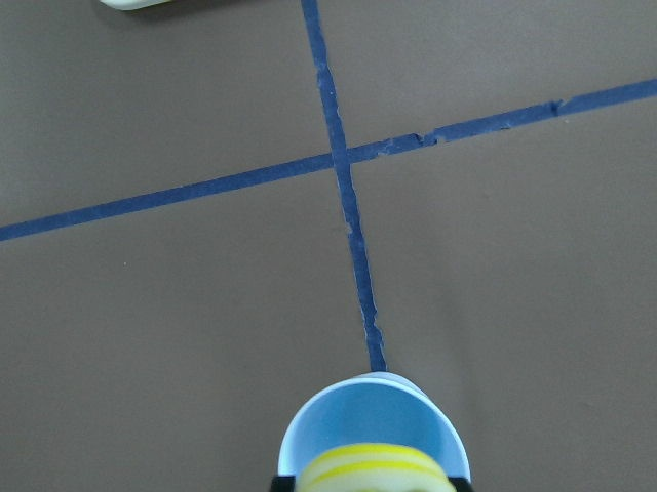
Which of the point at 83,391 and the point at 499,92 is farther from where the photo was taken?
the point at 83,391

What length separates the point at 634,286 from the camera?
258mm

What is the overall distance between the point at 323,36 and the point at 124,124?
0.145m

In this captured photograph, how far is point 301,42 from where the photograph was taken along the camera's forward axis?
0.305 meters

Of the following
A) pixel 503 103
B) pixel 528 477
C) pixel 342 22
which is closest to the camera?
pixel 528 477

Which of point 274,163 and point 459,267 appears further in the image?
point 274,163

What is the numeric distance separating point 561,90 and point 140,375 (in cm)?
30.8

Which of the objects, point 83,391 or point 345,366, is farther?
point 83,391

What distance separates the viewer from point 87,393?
0.999 ft

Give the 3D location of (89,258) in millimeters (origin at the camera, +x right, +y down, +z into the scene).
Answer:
(-159, 10, 314)

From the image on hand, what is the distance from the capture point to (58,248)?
12.53 inches

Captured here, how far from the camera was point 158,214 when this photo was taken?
1.013 feet

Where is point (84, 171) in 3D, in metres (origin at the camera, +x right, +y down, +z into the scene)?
(-0.165, -0.049, 0.320)

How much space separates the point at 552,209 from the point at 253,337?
191 millimetres

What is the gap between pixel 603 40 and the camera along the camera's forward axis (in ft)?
0.899

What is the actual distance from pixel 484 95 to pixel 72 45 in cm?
28.2

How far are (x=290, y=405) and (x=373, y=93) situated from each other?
19.6 cm

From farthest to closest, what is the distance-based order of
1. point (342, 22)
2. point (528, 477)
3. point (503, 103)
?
point (342, 22) > point (503, 103) > point (528, 477)

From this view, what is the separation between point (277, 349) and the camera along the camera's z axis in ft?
0.942

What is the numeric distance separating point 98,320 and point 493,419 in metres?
0.250

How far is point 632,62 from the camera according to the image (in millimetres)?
270

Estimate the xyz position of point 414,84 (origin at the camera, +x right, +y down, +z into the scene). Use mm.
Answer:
(51, -98, 290)

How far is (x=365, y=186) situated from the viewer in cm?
28.8
